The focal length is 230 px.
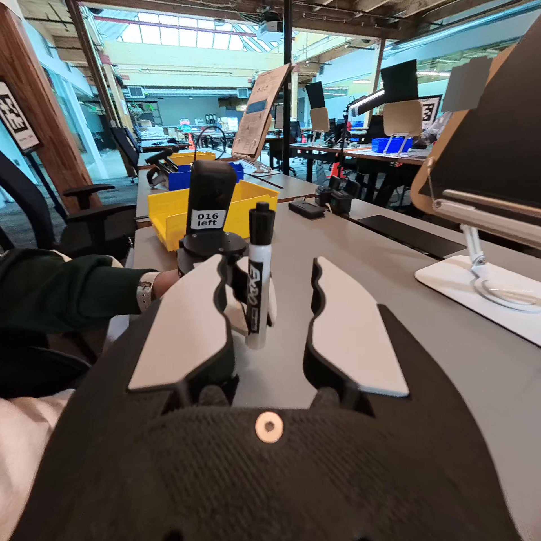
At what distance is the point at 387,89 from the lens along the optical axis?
1.682 meters

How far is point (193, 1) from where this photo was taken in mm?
4338

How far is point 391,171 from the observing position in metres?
1.878

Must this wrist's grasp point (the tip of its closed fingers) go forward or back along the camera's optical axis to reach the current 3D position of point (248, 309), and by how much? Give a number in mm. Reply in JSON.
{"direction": "forward", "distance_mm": 35}

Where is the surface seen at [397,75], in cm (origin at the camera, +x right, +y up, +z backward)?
(87.1, 133.9, -155.7)

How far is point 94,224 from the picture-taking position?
906 millimetres

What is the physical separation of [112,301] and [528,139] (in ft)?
1.871

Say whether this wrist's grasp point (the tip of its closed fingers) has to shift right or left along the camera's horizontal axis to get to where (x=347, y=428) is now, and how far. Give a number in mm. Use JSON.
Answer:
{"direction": "right", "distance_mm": 17}

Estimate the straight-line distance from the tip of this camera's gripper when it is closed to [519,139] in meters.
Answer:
0.366

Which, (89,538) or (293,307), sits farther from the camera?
(293,307)

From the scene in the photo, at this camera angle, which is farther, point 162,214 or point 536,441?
point 162,214

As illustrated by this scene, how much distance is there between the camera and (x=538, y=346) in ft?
0.947

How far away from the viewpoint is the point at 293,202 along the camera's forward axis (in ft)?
2.540

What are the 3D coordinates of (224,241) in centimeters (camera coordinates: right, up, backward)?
(-5.4, 3.4, -26.7)

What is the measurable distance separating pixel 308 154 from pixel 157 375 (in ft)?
10.509

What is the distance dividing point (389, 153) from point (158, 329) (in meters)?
2.370

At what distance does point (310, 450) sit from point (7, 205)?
5769 mm

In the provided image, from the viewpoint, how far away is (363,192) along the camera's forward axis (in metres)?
2.756

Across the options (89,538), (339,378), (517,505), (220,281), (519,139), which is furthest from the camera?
(519,139)

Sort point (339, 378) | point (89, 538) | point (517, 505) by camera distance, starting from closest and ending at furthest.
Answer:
point (89, 538) < point (339, 378) < point (517, 505)

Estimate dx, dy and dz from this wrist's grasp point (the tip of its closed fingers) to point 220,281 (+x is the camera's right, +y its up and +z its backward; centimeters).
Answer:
(-2.2, -1.2, 4.2)

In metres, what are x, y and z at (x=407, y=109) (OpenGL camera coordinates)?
(0.990, 1.162, -1.635)

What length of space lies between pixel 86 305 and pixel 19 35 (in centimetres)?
175.0

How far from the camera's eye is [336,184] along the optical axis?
0.773 meters

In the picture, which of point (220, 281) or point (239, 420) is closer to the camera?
point (239, 420)

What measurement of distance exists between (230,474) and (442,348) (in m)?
0.343

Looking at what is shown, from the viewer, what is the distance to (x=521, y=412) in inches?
8.86
